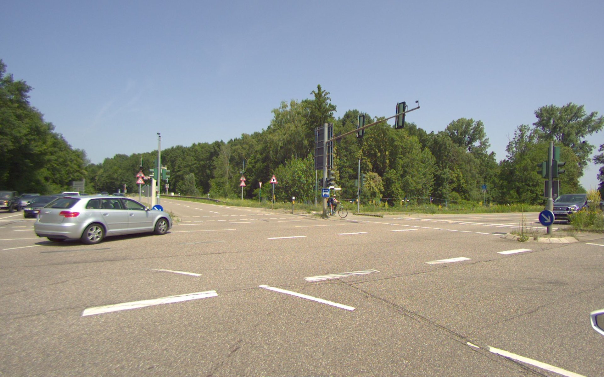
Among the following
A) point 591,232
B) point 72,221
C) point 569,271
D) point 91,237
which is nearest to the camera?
point 569,271

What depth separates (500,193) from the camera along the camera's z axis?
204 feet

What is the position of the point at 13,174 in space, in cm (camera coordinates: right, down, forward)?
(-4571, -239, 4858)

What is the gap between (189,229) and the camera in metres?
12.5

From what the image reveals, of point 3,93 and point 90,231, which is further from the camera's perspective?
point 3,93

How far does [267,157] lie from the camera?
7649 centimetres

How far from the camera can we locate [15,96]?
4086 cm

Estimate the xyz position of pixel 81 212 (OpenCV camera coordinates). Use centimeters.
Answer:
(-635, 59, 885)

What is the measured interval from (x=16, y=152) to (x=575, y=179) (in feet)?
378

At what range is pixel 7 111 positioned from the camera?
36878 mm

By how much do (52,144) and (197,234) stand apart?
68003 millimetres

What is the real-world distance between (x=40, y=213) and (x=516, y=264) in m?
11.6

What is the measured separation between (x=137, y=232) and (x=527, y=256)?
486 inches

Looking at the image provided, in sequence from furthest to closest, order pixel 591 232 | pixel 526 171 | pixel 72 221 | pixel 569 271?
pixel 526 171 → pixel 591 232 → pixel 72 221 → pixel 569 271

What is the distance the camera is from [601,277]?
585 cm

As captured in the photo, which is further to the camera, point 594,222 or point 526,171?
point 526,171

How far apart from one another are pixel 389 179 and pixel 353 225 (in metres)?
52.8

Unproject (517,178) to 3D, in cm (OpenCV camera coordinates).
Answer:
(4257, -242, 6181)

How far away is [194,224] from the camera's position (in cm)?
1505

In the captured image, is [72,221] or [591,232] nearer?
[72,221]

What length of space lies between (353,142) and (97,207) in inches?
2573

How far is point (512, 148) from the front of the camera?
205 feet

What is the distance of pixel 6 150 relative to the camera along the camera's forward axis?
42061 mm
